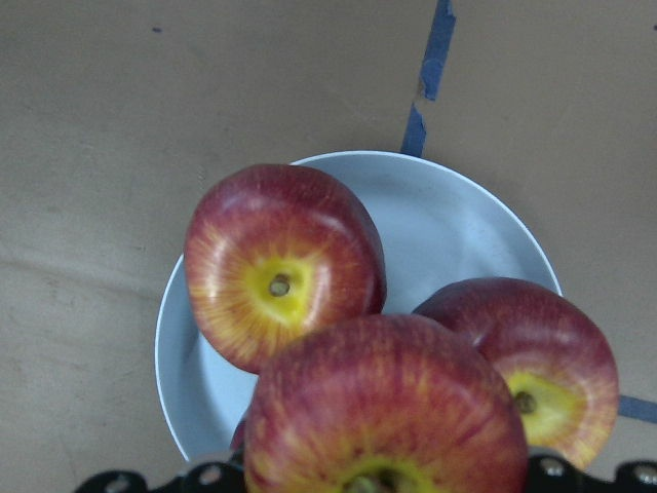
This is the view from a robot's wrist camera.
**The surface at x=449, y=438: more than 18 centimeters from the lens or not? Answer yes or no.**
No

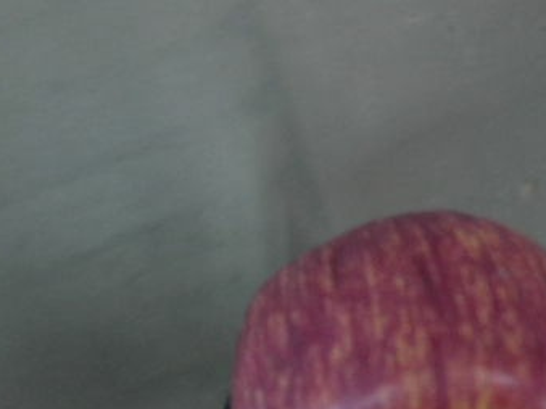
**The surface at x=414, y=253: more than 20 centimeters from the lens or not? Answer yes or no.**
No

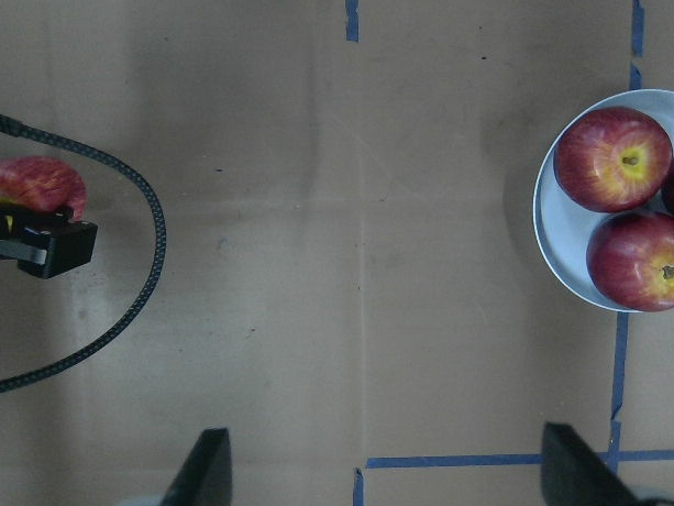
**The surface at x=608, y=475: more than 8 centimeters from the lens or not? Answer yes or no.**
Yes

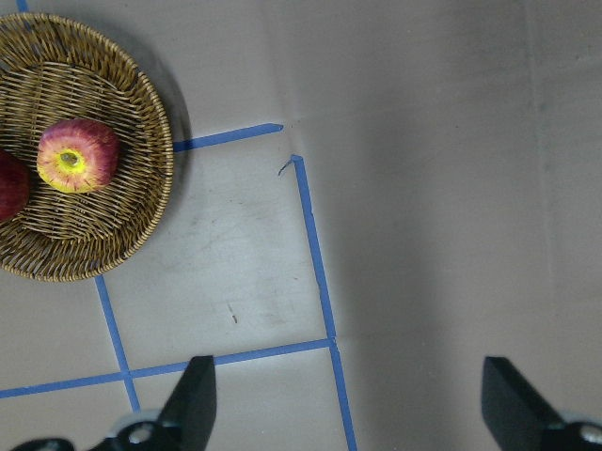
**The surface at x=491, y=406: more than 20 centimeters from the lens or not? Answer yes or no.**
No

